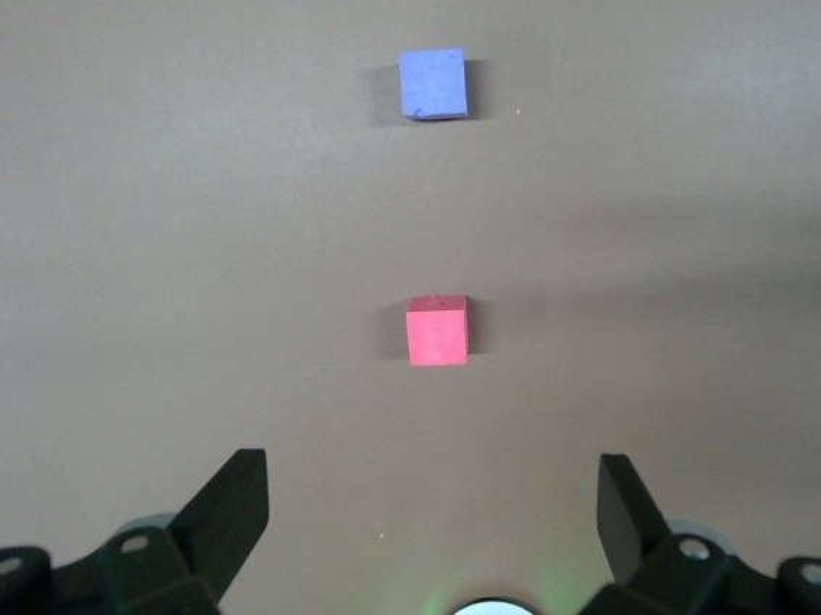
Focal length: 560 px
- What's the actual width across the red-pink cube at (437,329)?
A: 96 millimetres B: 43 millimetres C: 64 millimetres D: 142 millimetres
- C
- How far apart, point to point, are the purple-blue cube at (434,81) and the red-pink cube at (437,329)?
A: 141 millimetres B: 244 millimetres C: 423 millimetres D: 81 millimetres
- B
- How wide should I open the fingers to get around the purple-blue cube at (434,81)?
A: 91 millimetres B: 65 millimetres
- B
